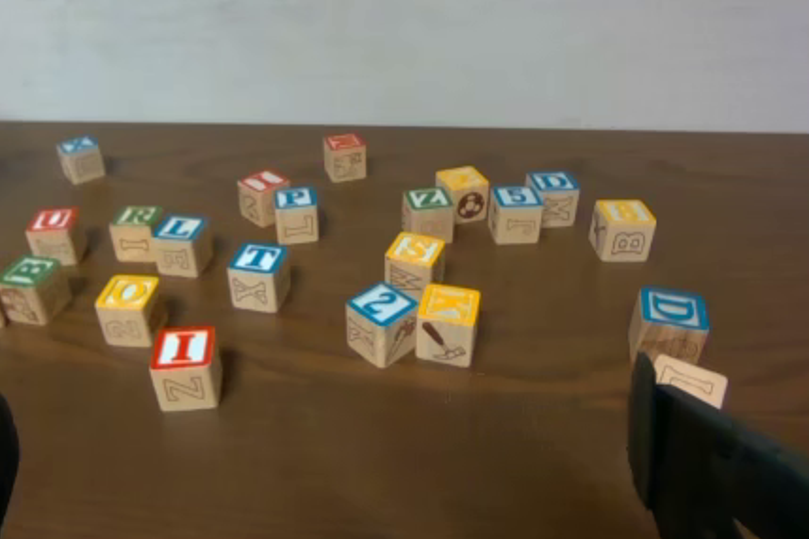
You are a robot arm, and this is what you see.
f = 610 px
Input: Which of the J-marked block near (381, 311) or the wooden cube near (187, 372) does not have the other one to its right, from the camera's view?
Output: the J-marked block
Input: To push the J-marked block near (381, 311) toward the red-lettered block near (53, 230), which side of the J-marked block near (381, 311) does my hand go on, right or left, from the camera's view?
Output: right
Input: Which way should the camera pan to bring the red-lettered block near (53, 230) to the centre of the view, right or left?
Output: left
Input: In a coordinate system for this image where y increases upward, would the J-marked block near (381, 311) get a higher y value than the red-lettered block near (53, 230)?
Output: no
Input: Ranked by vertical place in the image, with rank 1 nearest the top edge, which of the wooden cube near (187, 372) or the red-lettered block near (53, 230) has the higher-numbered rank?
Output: the wooden cube
